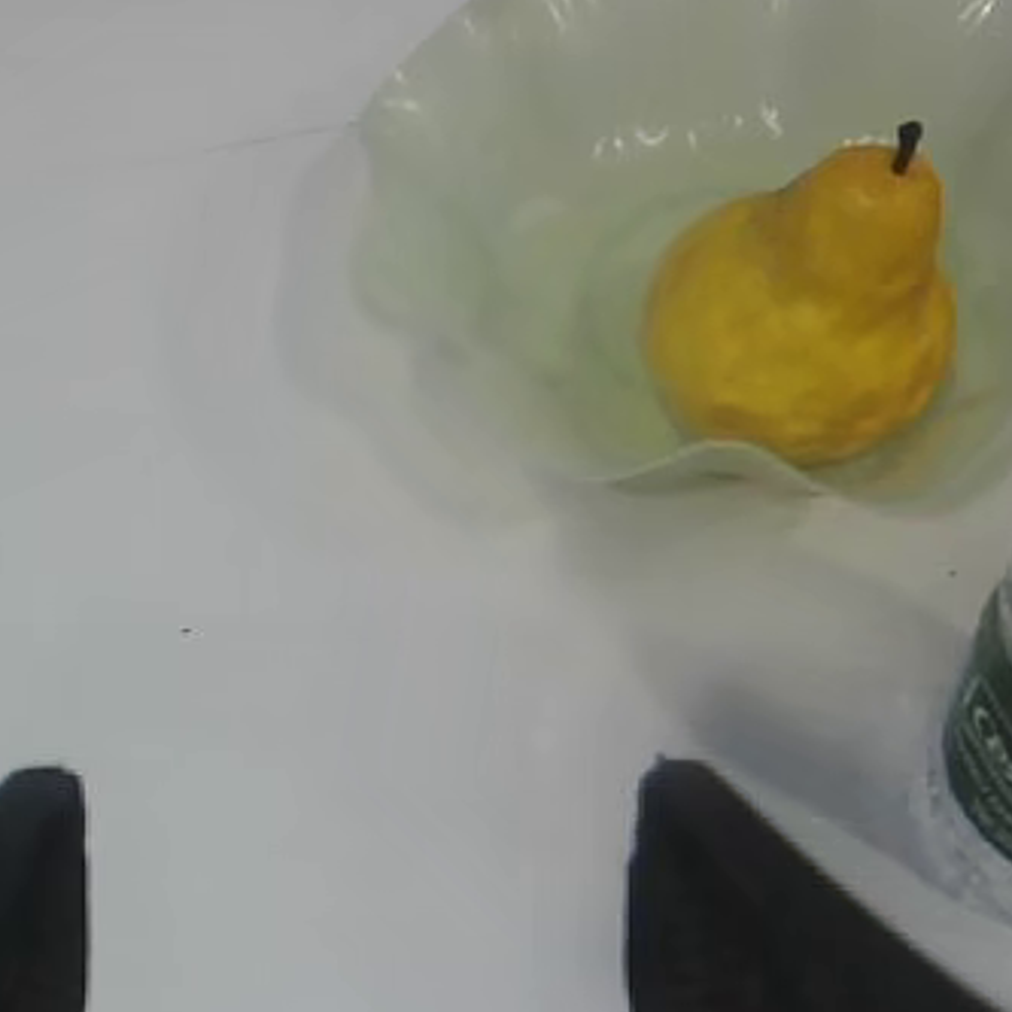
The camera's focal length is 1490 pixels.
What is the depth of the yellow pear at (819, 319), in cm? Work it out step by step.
Real size: about 6.6 cm
Opposite edges: (759, 195), (877, 438)
Size in the image = sqrt((877 - 759)^2 + (438 - 195)^2) = 270 px
Depth = focal length * real size / size in the image = 1490 * 6.6 / 270 = 36.4 cm
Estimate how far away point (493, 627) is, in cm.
37.8
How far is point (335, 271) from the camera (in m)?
0.46
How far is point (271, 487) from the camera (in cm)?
41.4
